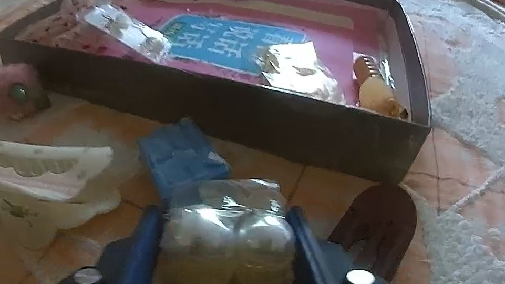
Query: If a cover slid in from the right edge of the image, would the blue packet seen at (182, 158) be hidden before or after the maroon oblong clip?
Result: after
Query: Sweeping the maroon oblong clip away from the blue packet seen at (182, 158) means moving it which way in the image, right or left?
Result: right
